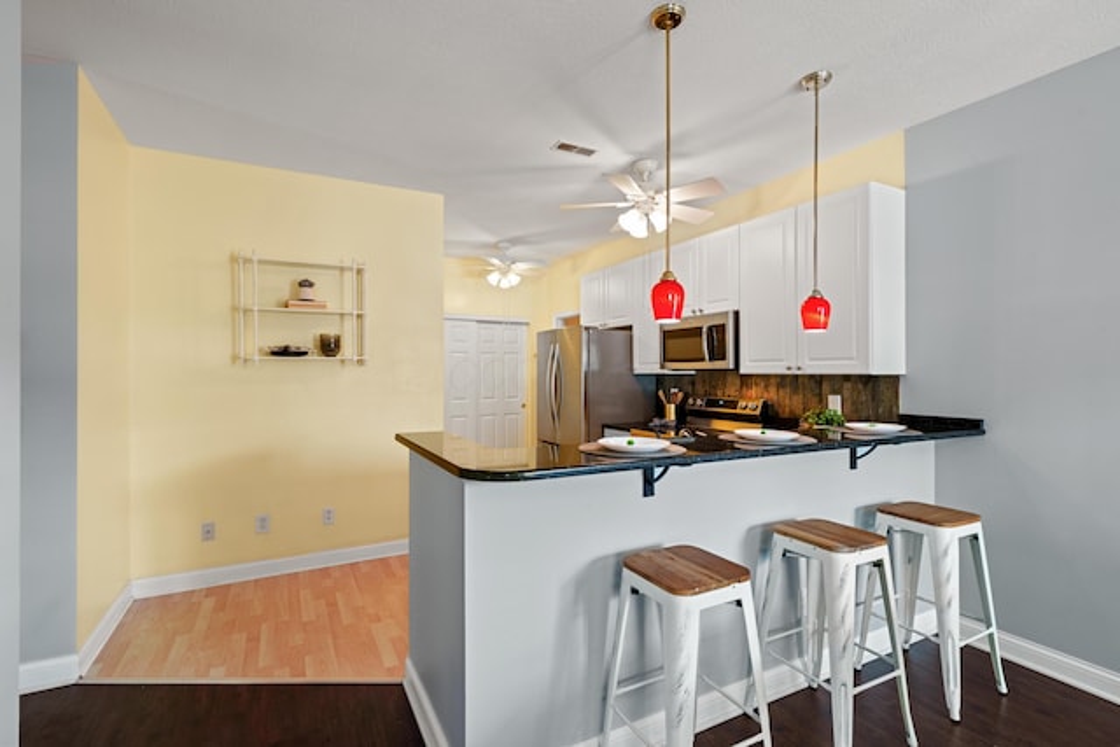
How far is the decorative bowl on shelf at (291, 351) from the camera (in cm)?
344.9
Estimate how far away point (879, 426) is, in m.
2.372
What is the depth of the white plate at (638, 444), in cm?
188.9
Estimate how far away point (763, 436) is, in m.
2.176
